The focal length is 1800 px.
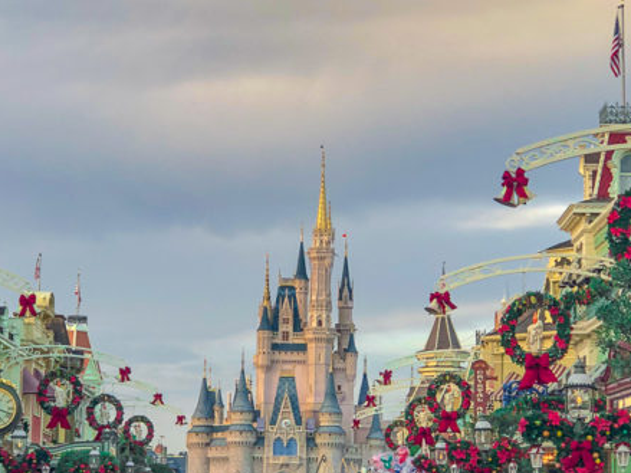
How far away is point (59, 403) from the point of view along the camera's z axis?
62.1 meters

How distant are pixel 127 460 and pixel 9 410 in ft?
69.8

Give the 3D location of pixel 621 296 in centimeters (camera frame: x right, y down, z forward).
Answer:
(484, 95, 2850)

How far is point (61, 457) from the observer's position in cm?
6556

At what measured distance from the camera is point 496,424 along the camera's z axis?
1868 inches

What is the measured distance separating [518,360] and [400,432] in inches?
1238

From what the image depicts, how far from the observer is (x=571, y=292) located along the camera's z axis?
112 ft

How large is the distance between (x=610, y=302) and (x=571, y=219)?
136 feet

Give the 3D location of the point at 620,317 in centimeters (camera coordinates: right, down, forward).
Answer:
(471, 124, 2787)

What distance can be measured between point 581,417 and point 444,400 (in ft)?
49.0

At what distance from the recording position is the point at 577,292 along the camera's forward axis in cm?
3339

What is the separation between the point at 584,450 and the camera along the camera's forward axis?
31.2m

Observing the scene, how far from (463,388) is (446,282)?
8136 mm

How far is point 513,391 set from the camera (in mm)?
62582

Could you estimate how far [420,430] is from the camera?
41.9 metres

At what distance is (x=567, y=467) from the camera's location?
31.5 meters

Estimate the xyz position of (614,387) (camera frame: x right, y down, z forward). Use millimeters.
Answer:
(7230, 3651, 43572)
